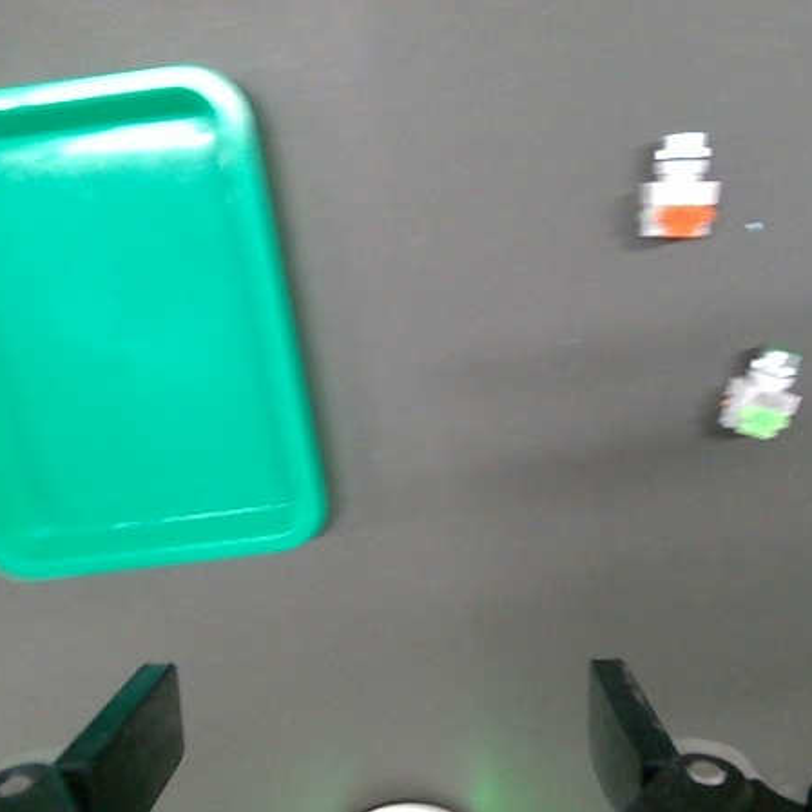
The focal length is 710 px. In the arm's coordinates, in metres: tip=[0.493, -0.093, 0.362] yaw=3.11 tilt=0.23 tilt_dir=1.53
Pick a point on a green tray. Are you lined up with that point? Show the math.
Green tray: at (66, 240)
Where the gripper would land: (416, 370)
Offset right in the picture ≈ -0.236 m
Offset up in the picture ≈ 0.099 m
Picture right, in the arm's axes = (cos(yaw), sin(yaw)) = (cos(3.11), sin(3.11)) = (-1.000, 0.032)
Picture up, in the arm's axes = (-sin(yaw), cos(yaw)) = (-0.032, -1.000)
Move = offset right * picture right + offset up * picture up = -0.236 * (-1.000, 0.032) + 0.099 * (-0.032, -1.000) = (0.233, -0.107) m
Target = tip + move = (0.493, -0.093) + (0.233, -0.107) = (0.726, -0.200) m
Length of the move = sqrt(0.233^2 + (-0.107)^2) = 0.256 m
Lined up (within 0.02 m)? 0.256 >= 0.02, so no
